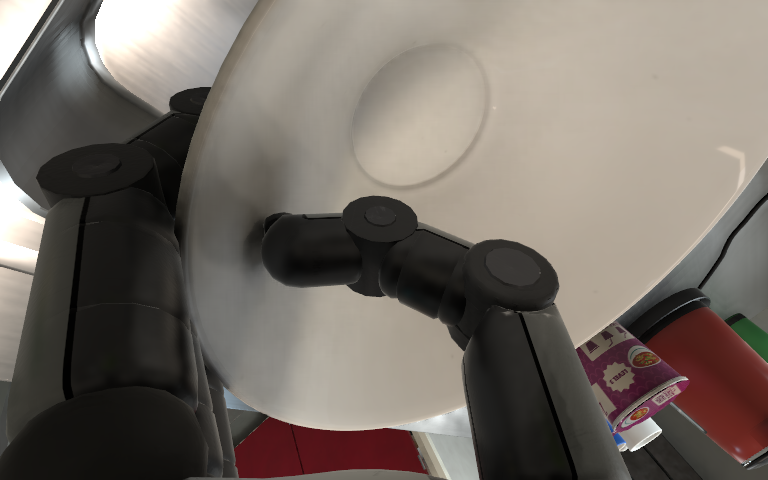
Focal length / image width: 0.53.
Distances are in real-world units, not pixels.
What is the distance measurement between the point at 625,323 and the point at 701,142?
23.33 inches

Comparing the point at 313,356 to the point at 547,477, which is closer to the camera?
the point at 547,477

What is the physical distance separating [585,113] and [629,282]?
7.5cm

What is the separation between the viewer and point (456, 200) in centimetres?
19.3

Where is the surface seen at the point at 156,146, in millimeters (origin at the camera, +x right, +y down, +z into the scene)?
(-44, -18, 80)

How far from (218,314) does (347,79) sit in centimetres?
7.8

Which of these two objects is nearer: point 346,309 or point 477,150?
point 346,309

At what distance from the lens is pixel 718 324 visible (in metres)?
0.625

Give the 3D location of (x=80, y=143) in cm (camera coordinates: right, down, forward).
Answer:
(-18.9, -6.0, 25.8)

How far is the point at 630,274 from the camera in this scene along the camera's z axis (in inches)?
7.06

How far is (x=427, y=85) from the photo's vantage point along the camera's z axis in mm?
161

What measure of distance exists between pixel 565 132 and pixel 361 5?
11.5cm

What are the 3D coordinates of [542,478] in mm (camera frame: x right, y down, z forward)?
(23, 35, 60)

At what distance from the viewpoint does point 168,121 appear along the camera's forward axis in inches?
3.39

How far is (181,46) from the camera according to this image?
33.2 cm

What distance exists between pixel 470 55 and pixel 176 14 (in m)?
0.269

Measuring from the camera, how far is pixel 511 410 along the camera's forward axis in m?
0.069

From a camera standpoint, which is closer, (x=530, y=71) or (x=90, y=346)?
(x=90, y=346)

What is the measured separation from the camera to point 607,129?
163 millimetres

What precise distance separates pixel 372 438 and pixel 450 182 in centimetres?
158.5

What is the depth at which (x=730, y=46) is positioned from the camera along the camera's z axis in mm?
124

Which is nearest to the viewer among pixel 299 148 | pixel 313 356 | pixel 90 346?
pixel 90 346

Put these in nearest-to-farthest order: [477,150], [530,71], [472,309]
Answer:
[472,309] < [530,71] < [477,150]
